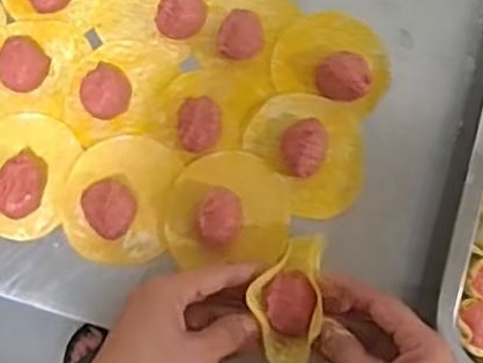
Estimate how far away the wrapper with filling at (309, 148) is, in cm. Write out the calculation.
Endpoints: (302, 93), (302, 217)
Physical size ≈ 8.4 cm
Size in pixels = 217 - 93 = 124 px
Focal length ≈ 730 px
Depth = focal length * physical size / size in pixels = 730 * 8.4 / 124 = 49.5 cm
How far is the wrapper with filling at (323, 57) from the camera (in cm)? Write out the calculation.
Endpoints: (274, 48), (390, 80)
Physical size ≈ 8.4 cm
Size in pixels = sqrt((390 - 274)^2 + (80 - 48)^2) = 120 px
Depth = focal length * physical size / size in pixels = 730 * 8.4 / 120 = 51.1 cm
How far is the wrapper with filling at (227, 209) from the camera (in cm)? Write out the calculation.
Endpoints: (165, 211), (291, 211)
Physical size ≈ 8.4 cm
Size in pixels = 291 - 165 = 126 px
Depth = focal length * physical size / size in pixels = 730 * 8.4 / 126 = 48.7 cm
